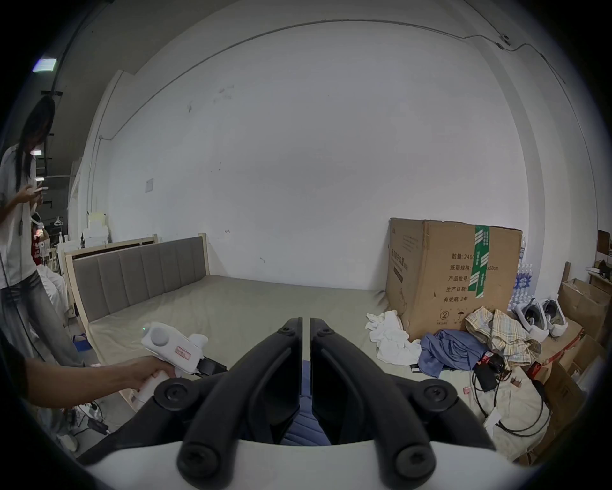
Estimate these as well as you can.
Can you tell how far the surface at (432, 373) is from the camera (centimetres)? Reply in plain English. 40.0 cm from the camera.
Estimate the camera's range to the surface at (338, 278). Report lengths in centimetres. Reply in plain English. 125.5 cm from the camera.
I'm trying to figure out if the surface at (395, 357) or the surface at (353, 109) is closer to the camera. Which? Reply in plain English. The surface at (395, 357) sits closer.
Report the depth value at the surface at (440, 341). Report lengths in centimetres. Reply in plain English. 49.3 cm, roughly.
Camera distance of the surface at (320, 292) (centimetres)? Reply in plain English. That's 116.2 cm.
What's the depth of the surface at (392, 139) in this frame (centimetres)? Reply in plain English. Looks like 101.5 cm.
